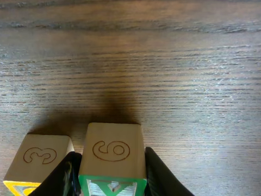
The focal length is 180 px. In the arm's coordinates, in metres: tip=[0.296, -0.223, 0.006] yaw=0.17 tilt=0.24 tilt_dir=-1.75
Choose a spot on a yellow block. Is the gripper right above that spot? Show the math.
Yellow block: pixel (39, 163)
Spot straight below the gripper: (106, 136)
Offset right in the picture ≈ -0.035 m
Offset up in the picture ≈ -0.001 m
Picture right, in the arm's axes = (cos(yaw), sin(yaw)) = (cos(0.17), sin(0.17)) = (0.986, 0.169)
Picture up, in the arm's axes = (-sin(yaw), cos(yaw)) = (-0.169, 0.986)
Move = offset right × picture right + offset up × picture up = -0.035 × (0.986, 0.169) + (-0.001) × (-0.169, 0.986) = (-0.034, -0.007) m
Target = tip + move = (0.296, -0.223) + (-0.034, -0.007) = (0.262, -0.230) m
Length of the move = √((-0.034)² + (-0.007)²) = 0.035 m
Lined up (within 0.02 m)? 0.035 ≥ 0.02, so no
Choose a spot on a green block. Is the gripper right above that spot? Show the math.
Green block: pixel (112, 158)
Spot straight below the gripper: (106, 136)
Offset right in the picture ≈ 0.004 m
Offset up in the picture ≈ 0.017 m, after correcting for the viewing angle (in raw pixels, the point is below the landing spot)
Picture right, in the arm's axes = (cos(yaw), sin(yaw)) = (cos(0.17), sin(0.17)) = (0.986, 0.169)
Picture up, in the arm's axes = (-sin(yaw), cos(yaw)) = (-0.169, 0.986)
Move = offset right × picture right + offset up × picture up = 0.004 × (0.986, 0.169) + 0.017 × (-0.169, 0.986) = (0.001, 0.017) m
Target = tip + move = (0.296, -0.223) + (0.001, 0.017) = (0.297, -0.206) m
Length of the move = √(0.001² + 0.017²) = 0.017 m
Lined up (within 0.02 m)? 0.017 < 0.02, so yes
